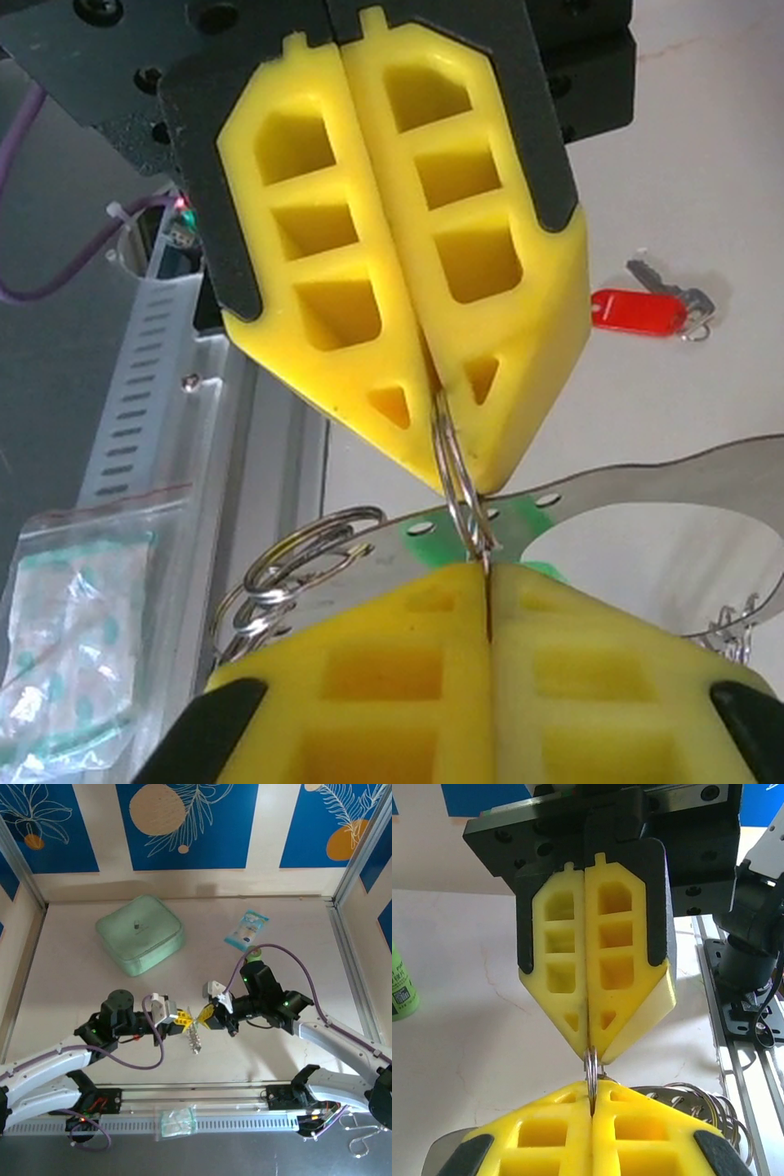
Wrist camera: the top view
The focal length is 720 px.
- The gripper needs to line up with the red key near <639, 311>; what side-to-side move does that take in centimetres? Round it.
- 7cm right
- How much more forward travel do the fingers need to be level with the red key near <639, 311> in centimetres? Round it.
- 24cm
